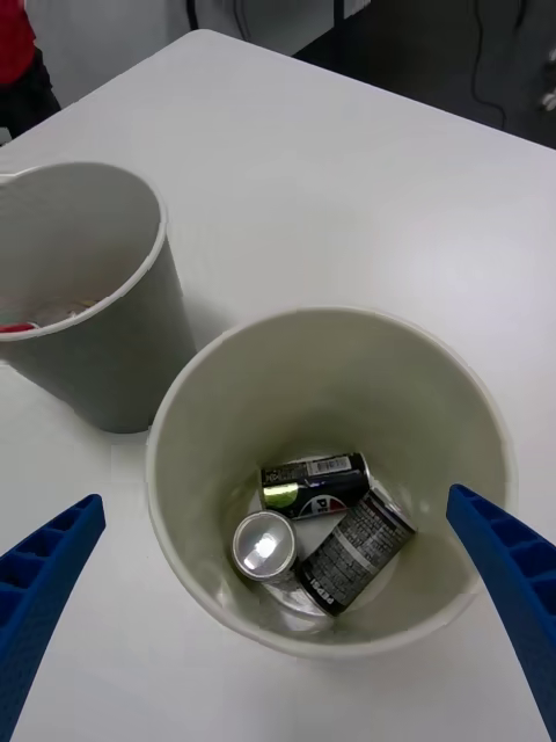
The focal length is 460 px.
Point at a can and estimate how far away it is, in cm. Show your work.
Location: (375, 531)
Edge pixels: (312, 598), (396, 507)
Span in pixels = sqrt((396 - 312)**2 + (598 - 507)**2) = 124 px
Real span ~ 10.0 cm
Depth = focal length * real span / span in pixels = 460 * 10.0 / 124 = 37.1 cm
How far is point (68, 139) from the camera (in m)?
0.834
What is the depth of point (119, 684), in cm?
39.7
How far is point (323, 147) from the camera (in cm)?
75.2
